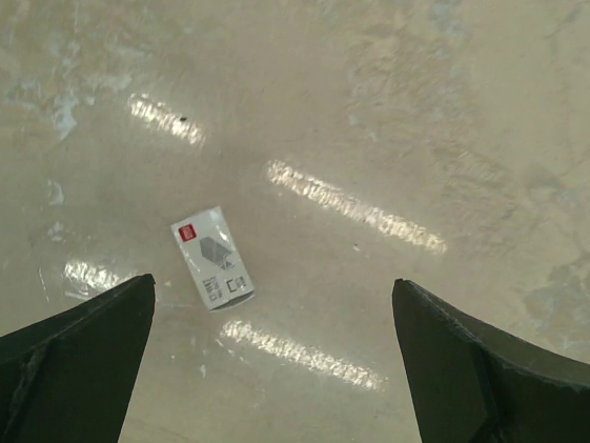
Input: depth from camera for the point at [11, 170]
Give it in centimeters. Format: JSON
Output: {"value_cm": 23.1}
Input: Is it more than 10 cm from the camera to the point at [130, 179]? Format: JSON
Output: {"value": true}
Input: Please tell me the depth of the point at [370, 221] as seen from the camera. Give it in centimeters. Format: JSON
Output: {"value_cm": 27.1}
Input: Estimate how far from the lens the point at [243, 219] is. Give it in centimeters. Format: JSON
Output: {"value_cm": 25.6}
